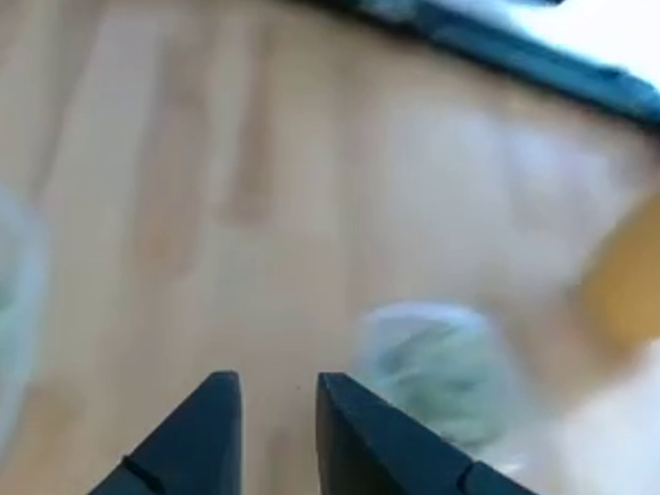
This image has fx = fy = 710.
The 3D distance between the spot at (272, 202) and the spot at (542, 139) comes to 30.8 cm.
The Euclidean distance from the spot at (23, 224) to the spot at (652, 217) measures 36.9 cm.
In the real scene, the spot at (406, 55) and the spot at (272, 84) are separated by 16.6 cm, point to point.
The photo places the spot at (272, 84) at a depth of 53.4 cm.
